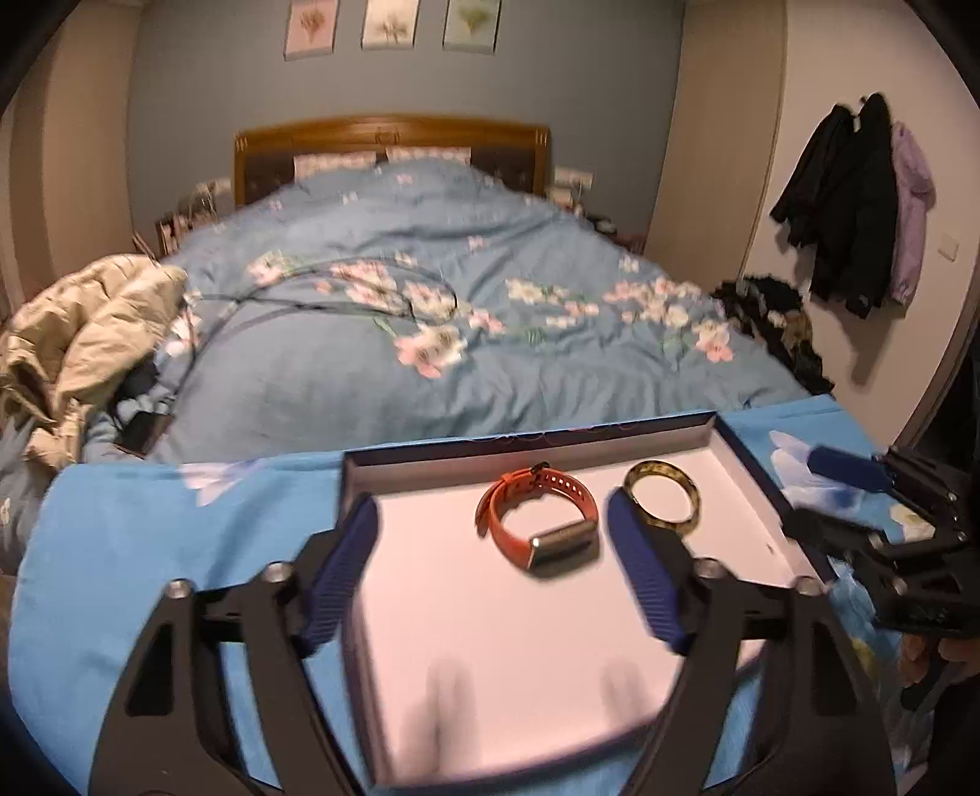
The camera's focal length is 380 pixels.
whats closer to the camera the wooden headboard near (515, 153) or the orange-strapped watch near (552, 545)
the orange-strapped watch
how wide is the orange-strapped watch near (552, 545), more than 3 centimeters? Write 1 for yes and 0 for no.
1
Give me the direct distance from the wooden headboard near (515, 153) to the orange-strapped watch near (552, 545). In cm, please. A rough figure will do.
approximately 218 centimeters
